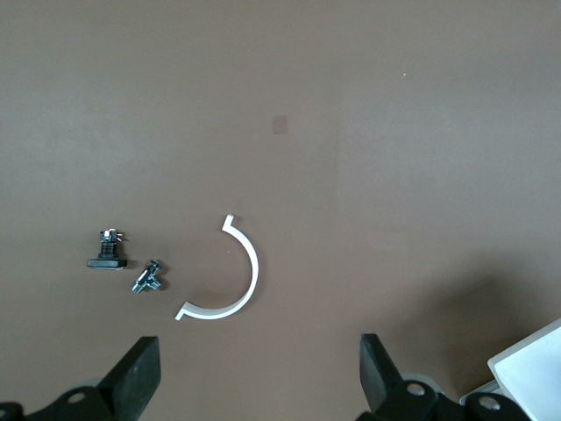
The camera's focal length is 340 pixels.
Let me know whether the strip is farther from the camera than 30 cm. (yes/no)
Yes.
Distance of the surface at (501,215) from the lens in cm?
Estimated at 56.2 cm.
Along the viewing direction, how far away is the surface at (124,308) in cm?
Depth: 57.3 cm.
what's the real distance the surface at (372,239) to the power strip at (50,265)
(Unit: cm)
This image doesn't seem to have a power strip in it.
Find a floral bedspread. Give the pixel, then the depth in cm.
No floral bedspread in view, so I can't say.
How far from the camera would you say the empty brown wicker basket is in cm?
The camera can't see the empty brown wicker basket from here.
